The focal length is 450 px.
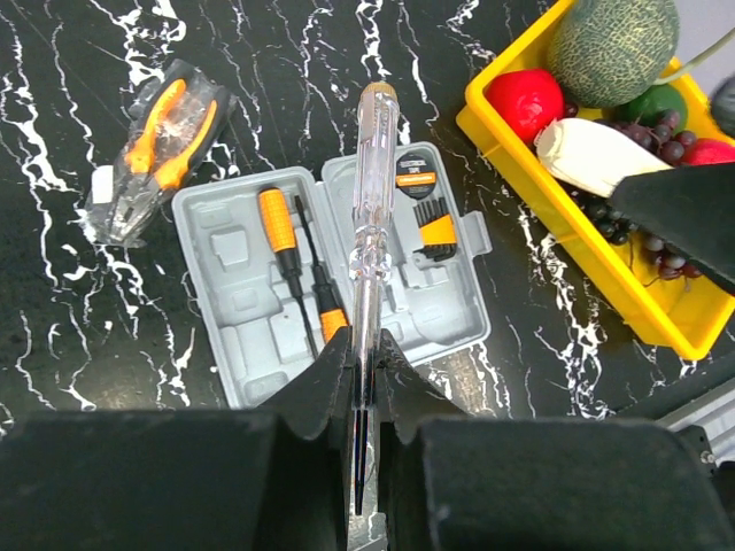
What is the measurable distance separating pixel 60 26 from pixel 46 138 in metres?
0.098

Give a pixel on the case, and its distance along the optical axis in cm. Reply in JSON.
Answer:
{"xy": [236, 303], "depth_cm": 38.4}

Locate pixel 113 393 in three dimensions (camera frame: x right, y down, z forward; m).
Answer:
(-0.205, 0.091, 0.356)

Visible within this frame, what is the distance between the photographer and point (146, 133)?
36.6 centimetres

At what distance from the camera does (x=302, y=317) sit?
389 mm

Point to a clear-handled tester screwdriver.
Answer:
(373, 195)

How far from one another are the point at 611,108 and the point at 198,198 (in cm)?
46.3

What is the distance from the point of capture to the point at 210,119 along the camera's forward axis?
0.383 metres

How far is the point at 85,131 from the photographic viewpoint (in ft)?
1.210

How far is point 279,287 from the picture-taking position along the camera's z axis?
0.390 metres

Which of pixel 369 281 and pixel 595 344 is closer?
pixel 369 281

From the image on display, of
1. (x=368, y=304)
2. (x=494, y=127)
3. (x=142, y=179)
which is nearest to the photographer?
(x=368, y=304)

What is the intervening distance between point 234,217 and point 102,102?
14.5 centimetres

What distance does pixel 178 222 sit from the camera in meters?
0.362

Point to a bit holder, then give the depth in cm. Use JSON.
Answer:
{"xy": [435, 224], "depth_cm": 43.5}

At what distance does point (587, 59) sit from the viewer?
43.3 centimetres

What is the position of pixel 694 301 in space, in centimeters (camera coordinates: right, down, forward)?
(37.3, 2.5, 50.9)

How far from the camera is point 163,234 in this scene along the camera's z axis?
1.243 feet

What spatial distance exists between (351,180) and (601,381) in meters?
0.354

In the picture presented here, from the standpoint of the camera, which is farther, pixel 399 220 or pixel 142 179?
pixel 399 220
